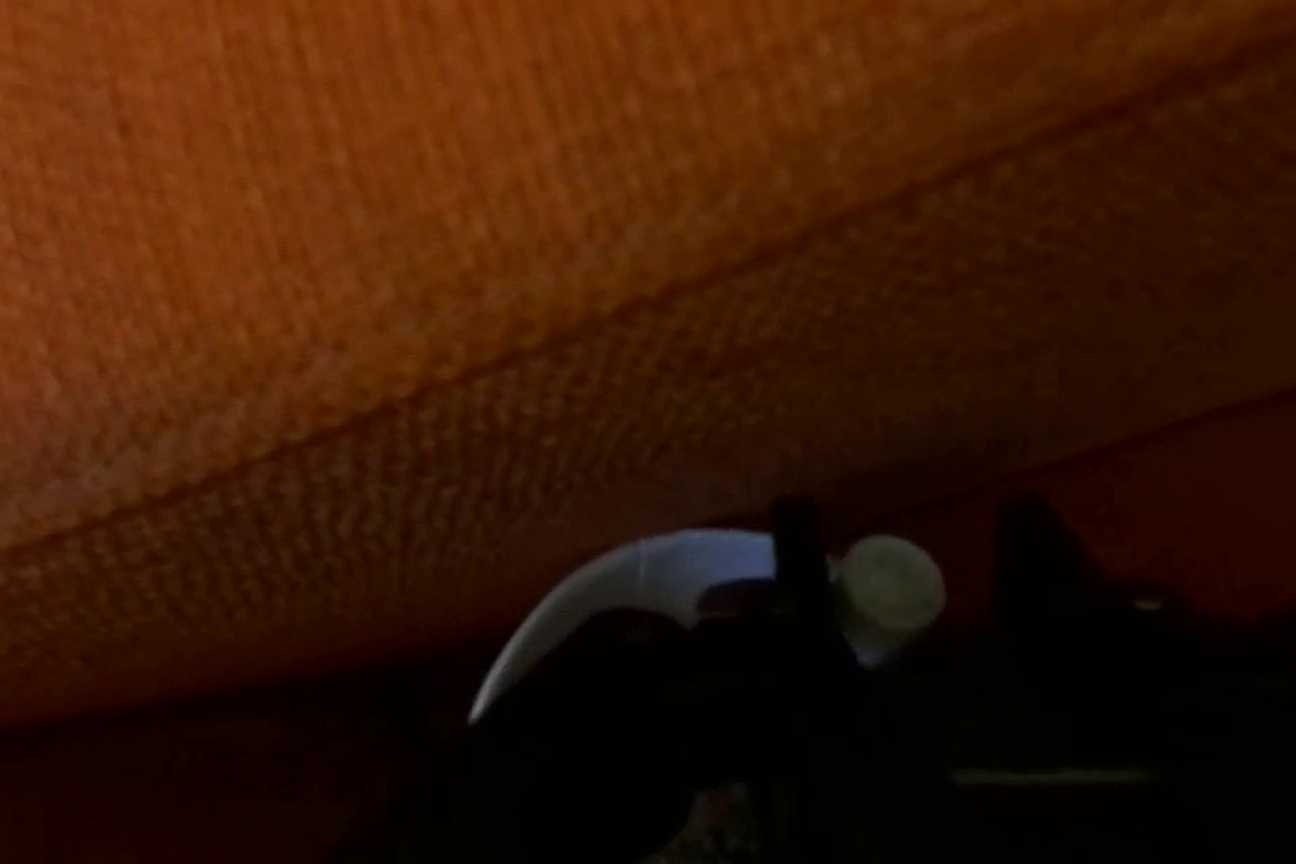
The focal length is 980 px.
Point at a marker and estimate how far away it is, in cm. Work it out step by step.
Position in the image: (891, 583)
Endpoints: (861, 539), (911, 639)
Apparent size = sqrt((911 - 861)^2 + (639 - 539)^2) = 112 px
Actual size ≈ 1.8 cm
Depth = focal length * actual size / apparent size = 980 * 1.8 / 112 = 15.8 cm
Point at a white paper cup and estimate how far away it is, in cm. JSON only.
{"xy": [662, 566], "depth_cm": 17.3}
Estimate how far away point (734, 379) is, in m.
0.106
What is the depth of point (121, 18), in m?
0.095
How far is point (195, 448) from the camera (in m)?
0.098
